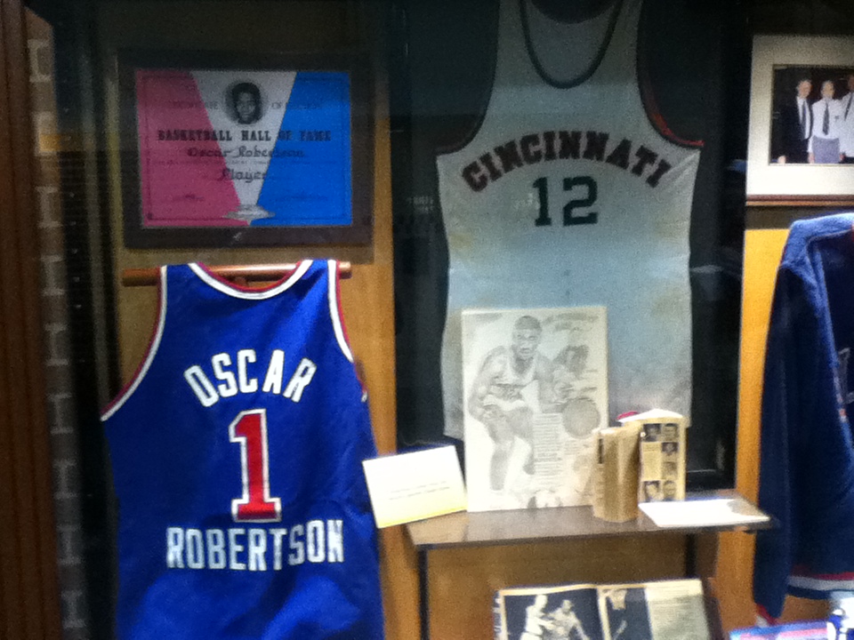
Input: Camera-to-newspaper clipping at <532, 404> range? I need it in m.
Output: 2.00 metres or so.
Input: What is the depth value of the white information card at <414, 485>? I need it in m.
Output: The depth is 1.97 metres.
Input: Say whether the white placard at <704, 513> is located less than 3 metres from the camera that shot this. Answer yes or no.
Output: Yes.
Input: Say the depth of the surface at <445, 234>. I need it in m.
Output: The camera is 2.00 metres from the surface at <445, 234>.
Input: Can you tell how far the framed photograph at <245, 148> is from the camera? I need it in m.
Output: Approximately 1.93 metres.
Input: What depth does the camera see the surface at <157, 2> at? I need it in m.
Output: Around 1.91 metres.
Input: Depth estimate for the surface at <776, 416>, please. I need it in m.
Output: It's 2.01 metres away.
